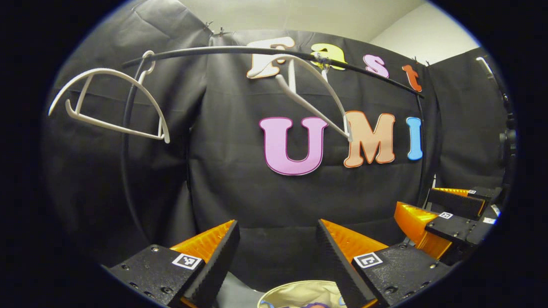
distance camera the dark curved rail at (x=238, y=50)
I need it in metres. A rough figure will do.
0.20 m
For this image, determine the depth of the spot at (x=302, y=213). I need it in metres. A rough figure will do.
0.66 m
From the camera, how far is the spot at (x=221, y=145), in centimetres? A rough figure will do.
66 cm
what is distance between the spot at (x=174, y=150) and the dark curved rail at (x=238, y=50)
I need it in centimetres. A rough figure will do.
54 cm
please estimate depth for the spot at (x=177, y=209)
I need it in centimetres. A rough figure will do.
56 cm
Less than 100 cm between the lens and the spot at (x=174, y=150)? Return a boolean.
true
